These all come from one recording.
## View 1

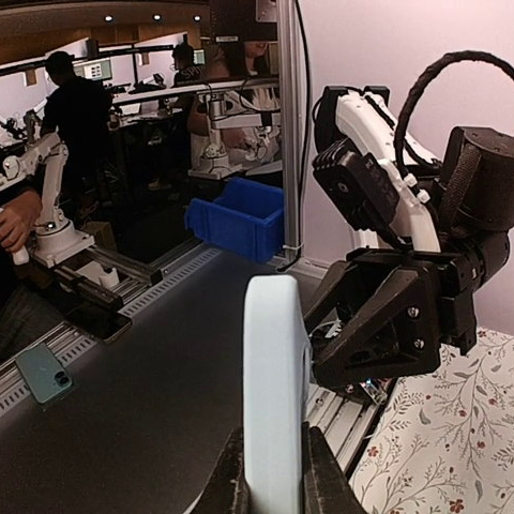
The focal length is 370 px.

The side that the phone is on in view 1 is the left.
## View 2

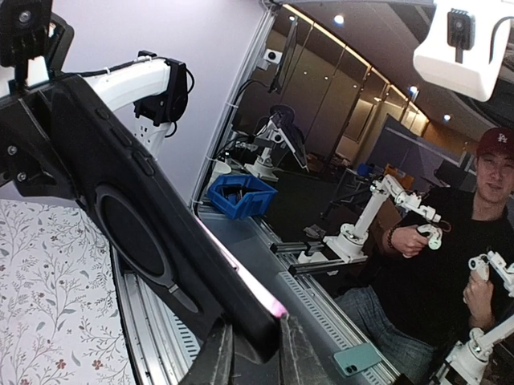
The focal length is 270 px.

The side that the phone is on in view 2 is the right.
